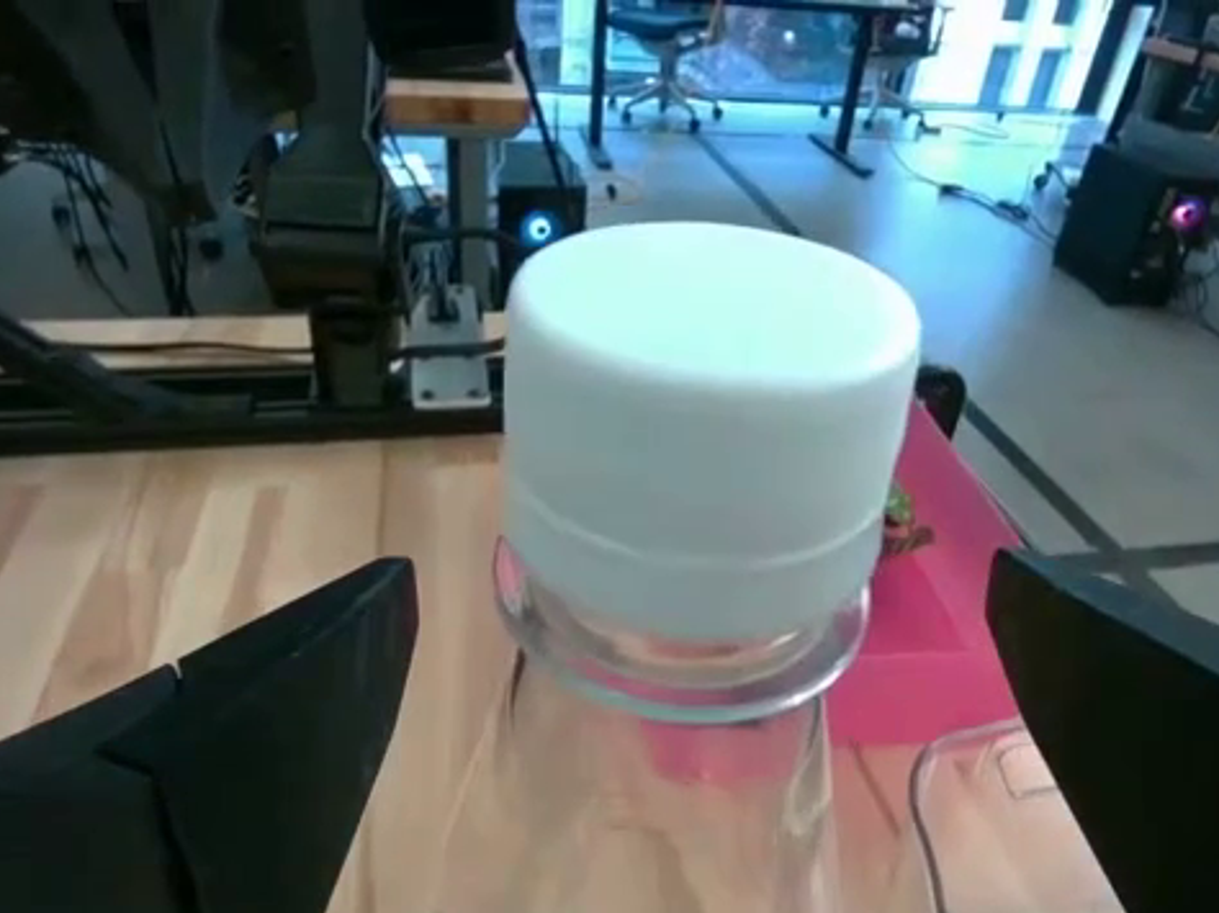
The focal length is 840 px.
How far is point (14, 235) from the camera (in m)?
2.741
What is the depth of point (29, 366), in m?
0.473
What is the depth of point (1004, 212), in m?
3.981
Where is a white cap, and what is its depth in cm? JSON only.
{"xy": [713, 343], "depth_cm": 5.0}
